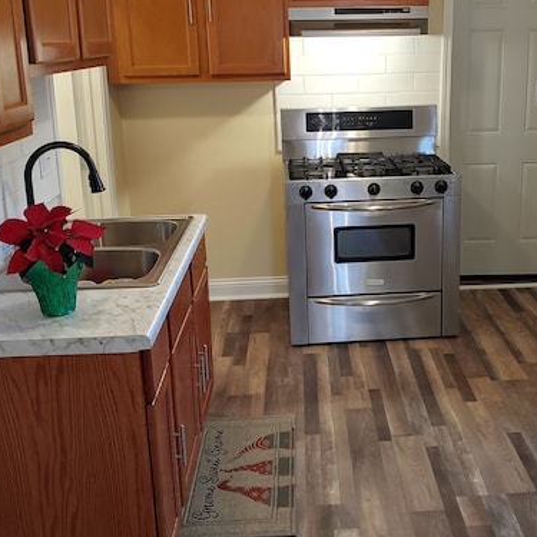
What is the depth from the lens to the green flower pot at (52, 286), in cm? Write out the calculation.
Edge pixels: (21, 278), (79, 278)
Real size across the view ≈ 15.4 cm
Size in pixels = 79 - 21 = 58 px
Focal length ≈ 730 px
Depth = focal length * real size / size in pixels = 730 * 15.4 / 58 = 193.8 cm
